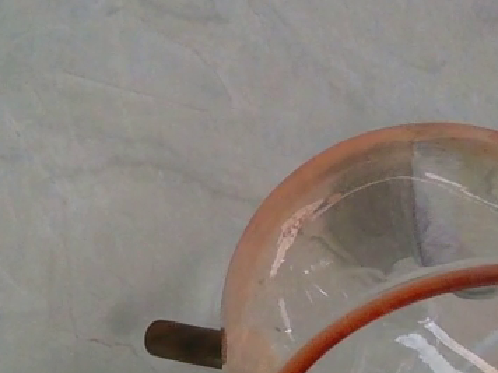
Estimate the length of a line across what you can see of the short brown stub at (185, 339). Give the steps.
Physical span: about 2.1 cm
Endpoints: (182, 362), (188, 325)
Apparent span = sqrt((188 - 182)^2 + (362 - 325)^2) = 37 px
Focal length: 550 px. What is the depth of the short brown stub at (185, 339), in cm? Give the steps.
Distance from the camera = focal length * physical span / apparent span = 550 * 2.1 / 37 = 31.2 cm
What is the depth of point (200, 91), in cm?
38.0
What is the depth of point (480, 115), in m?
0.549
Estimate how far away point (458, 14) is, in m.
0.531
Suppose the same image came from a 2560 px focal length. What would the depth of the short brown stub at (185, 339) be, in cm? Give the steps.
Distance from the camera = focal length * physical span / apparent span = 2560 * 2.1 / 37 = 145.3 cm
